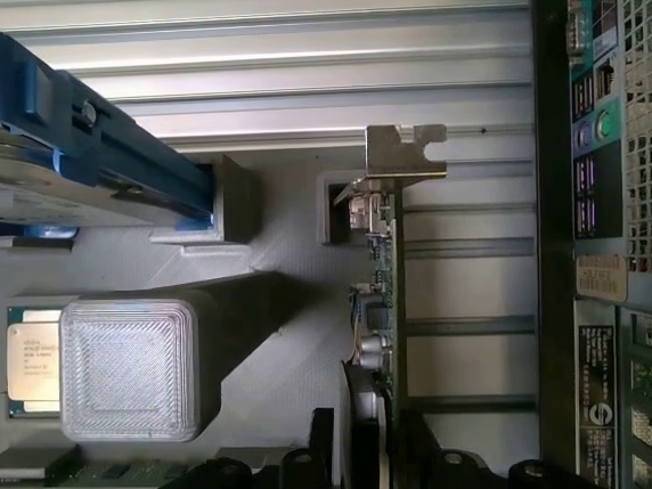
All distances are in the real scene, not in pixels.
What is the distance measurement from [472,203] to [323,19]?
0.123 metres

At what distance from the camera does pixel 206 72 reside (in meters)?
0.237

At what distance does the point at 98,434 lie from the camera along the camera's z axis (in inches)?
3.40

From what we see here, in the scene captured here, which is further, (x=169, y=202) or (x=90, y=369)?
(x=169, y=202)

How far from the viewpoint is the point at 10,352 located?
8.57 inches

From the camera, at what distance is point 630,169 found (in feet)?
0.529

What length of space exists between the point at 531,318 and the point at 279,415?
0.444 ft

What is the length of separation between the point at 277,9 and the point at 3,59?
0.605 ft

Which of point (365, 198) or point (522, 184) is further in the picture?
point (522, 184)

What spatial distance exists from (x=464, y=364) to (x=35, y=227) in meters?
0.224

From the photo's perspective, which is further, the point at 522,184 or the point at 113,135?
the point at 522,184

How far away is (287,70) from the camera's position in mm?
234

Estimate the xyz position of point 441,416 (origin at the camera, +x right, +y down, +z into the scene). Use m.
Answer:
(0.059, 0.087, 0.225)

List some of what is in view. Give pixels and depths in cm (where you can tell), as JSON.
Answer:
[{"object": "gpu", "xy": [386, 298]}, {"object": "silver bracket", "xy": [404, 153], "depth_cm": 10.2}]

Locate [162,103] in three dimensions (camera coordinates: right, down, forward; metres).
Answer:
(-0.086, -0.075, 0.239)

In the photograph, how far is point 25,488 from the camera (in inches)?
8.01

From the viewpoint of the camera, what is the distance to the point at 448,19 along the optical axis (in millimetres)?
229

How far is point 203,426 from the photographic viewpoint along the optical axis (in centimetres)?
8.9
